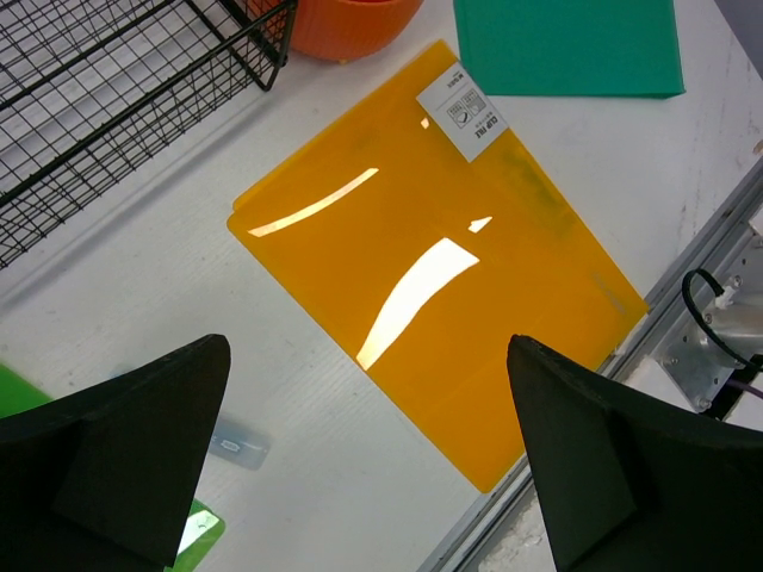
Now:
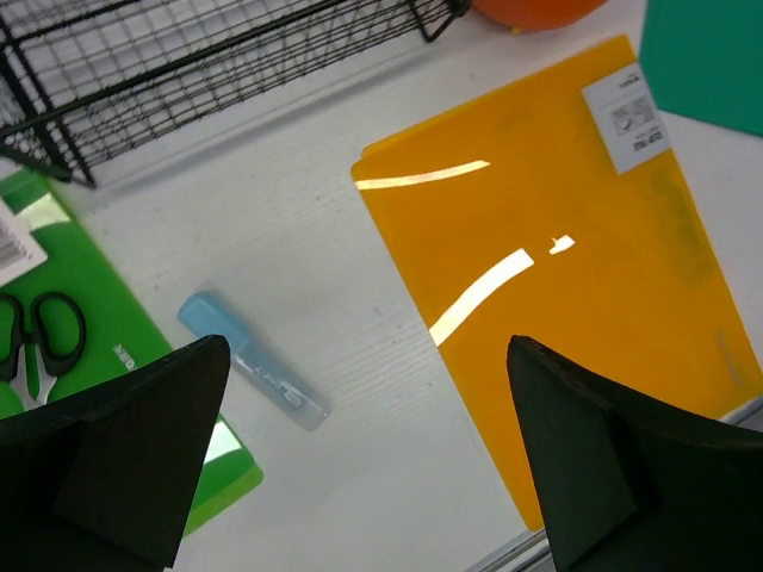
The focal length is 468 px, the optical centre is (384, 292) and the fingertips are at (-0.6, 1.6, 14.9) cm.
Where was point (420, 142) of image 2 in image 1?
[284, 183]
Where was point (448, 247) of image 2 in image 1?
[339, 270]
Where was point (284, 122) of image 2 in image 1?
[153, 197]
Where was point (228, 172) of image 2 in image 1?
[112, 257]
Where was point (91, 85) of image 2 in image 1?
out of view
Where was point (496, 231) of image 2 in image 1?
[384, 245]
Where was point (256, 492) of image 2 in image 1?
[223, 540]
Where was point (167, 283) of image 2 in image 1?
[80, 376]
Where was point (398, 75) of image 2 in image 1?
[248, 127]
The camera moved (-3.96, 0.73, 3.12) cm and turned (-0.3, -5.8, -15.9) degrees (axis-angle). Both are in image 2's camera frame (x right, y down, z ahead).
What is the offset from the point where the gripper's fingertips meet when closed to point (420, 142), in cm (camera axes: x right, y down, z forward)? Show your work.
In image 1: (284, 183)
Lens distortion: small
Without the rotation = (284, 183) rotated by (0.3, 5.8, 15.9) degrees = (365, 165)
Parallax in x = 365 − 420 = -55 px
Pixels from centre = 365 − 384 = -19 px
Depth = (focal length × move right − pixels from centre × move ahead) / parallax = (468 × (-3.96) − (-19) × 3.12) / (-55) = (-1853.28 − (-59.28)) / (-55) = -1794 / (-55) = 32.6 cm
Right of the camera = (x − centre x) × depth / focal length = (420 − 384) × 32.6 / 468 = 2.5 cm
Down from the camera = (y − centre y) × depth / focal length = (142 − 292) × 32.6 / 468 = -10.4 cm
From the fingertips = (right, down, depth) − fingertips = (2.5, -10.4, 32.6) − (-0.6, 1.6, 14.9) = (3.1, -12.0, 17.7) cm
If I closed now, would that point be between the fingertips? no
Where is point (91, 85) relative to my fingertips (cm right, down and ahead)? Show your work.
In image 1: out of view, so can't triangulate
Depth by eye ≈ 28.1 cm
Right of the camera ≈ -17.9 cm
Down from the camera ≈ -12.7 cm
From the fingertips = (right, down, depth) − fingertips = (-17.9, -12.7, 28.1) − (-0.6, 1.6, 14.9) = (-17.3, -14.3, 13.2) cm
If I closed now, would that point be between the fingertips? no
